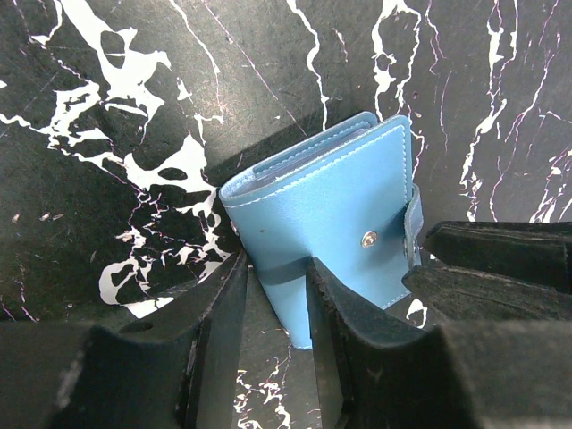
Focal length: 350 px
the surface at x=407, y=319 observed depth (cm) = 25
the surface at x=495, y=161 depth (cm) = 21
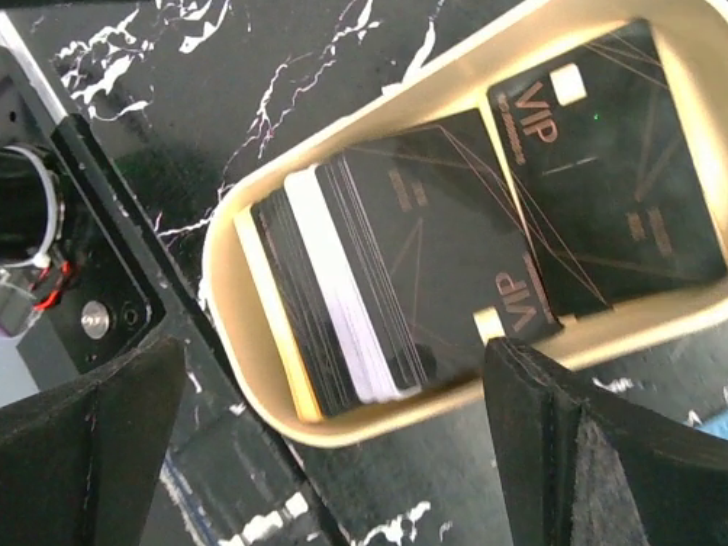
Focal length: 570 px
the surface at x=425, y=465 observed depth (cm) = 23
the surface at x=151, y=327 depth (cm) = 29
